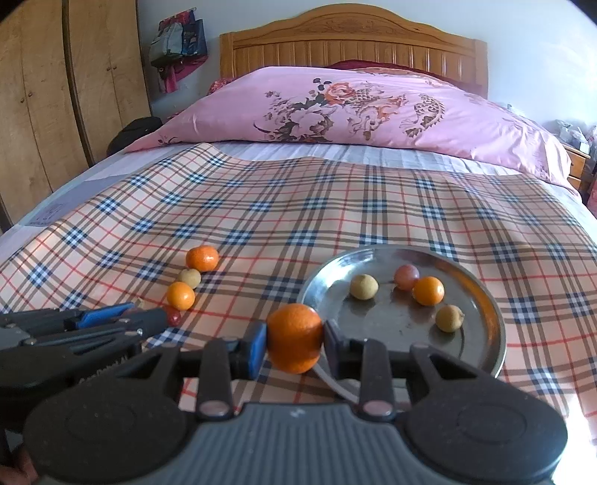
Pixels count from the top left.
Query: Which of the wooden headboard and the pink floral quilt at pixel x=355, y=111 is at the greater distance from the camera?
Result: the wooden headboard
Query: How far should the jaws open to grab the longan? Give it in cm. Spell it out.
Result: three centimetres
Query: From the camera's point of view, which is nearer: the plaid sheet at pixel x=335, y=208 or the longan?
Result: the longan
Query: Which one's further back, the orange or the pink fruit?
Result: the pink fruit
